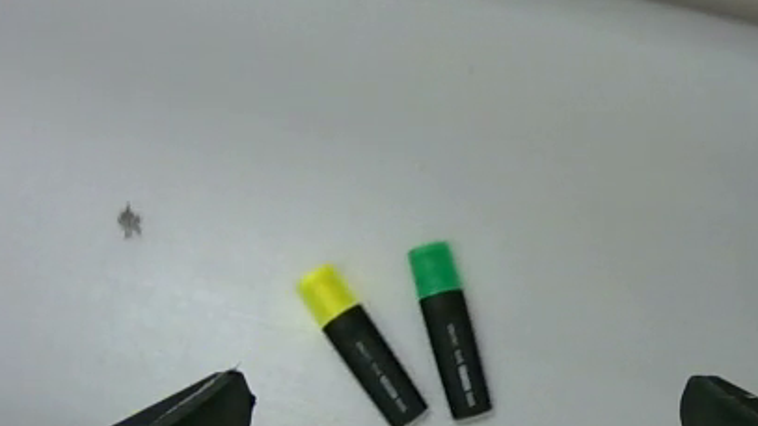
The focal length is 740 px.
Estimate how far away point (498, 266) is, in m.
0.452
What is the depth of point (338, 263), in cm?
45.0
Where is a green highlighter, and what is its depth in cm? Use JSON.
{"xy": [433, 263], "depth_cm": 43.5}
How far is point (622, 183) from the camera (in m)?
0.473
